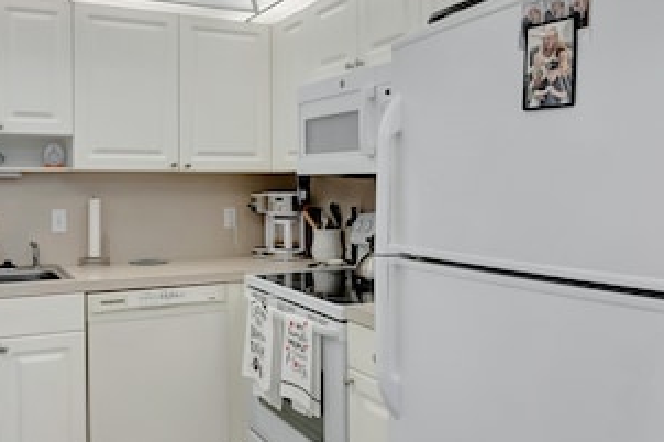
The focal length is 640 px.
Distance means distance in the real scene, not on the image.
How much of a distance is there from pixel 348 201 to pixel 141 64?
120 centimetres

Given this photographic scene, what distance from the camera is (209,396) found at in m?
2.84

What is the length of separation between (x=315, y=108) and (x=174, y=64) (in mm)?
832

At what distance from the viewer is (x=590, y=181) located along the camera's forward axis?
1141 millimetres

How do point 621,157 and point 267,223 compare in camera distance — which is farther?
point 267,223

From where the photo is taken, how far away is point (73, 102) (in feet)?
8.91

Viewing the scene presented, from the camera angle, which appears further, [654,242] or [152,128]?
[152,128]

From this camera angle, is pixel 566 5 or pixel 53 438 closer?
pixel 566 5

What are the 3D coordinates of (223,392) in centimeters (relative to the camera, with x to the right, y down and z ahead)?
(-50, 76, 287)

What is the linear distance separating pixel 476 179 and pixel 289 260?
6.73 feet

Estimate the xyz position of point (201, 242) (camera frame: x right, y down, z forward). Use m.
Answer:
(-0.72, 0.12, 3.40)

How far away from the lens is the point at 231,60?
310 cm

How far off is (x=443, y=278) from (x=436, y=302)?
2.4 inches

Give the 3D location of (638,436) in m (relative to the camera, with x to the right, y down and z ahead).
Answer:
(0.46, 0.33, 1.11)

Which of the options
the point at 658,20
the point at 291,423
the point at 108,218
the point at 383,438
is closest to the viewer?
the point at 658,20

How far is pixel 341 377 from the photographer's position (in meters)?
2.19

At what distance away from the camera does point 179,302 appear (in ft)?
8.98

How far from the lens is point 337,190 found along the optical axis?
328cm

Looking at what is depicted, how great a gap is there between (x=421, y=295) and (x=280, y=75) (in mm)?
1874

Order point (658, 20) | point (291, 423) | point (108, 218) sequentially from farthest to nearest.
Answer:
point (108, 218) → point (291, 423) → point (658, 20)

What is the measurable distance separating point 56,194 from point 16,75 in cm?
65

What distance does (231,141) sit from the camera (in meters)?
3.13

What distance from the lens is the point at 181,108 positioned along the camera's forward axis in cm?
298
